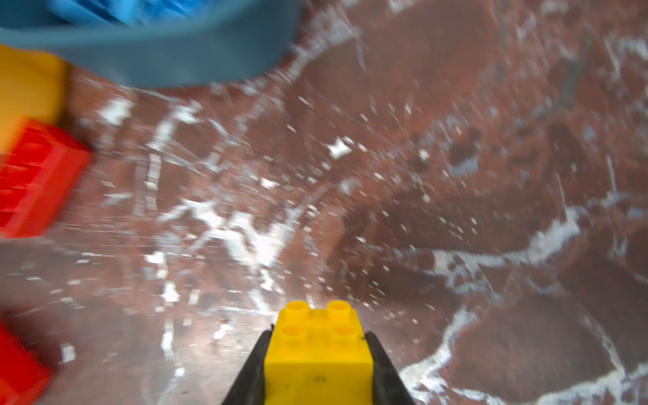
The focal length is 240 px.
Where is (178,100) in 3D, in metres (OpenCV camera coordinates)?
(-0.098, -0.065, 0.162)

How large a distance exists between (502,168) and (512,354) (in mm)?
101

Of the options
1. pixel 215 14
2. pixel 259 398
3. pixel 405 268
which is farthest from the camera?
pixel 405 268

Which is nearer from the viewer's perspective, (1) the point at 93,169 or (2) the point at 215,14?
(2) the point at 215,14

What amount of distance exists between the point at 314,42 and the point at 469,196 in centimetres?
13.2

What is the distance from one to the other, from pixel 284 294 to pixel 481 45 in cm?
18.7

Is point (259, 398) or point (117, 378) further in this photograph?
point (117, 378)

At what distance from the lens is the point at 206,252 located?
157 millimetres

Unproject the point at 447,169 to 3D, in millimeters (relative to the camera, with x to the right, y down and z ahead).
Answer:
(74, -18, 151)

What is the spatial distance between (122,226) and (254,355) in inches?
5.73

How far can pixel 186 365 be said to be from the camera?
0.155 meters

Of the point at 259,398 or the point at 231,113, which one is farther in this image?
the point at 231,113

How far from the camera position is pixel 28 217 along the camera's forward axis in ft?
0.475

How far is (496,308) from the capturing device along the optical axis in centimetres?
14.7

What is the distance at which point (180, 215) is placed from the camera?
0.521 feet

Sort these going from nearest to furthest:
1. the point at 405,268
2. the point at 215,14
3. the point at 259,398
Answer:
the point at 259,398, the point at 215,14, the point at 405,268

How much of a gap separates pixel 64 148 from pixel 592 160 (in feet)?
1.026

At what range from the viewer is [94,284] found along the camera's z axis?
16.0cm

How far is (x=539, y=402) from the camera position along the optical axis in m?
0.143

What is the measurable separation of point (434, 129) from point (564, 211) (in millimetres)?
86

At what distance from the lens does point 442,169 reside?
0.497 feet

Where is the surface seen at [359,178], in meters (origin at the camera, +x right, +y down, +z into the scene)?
(0.021, -0.014, 0.154)

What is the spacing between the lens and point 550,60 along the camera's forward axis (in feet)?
0.495
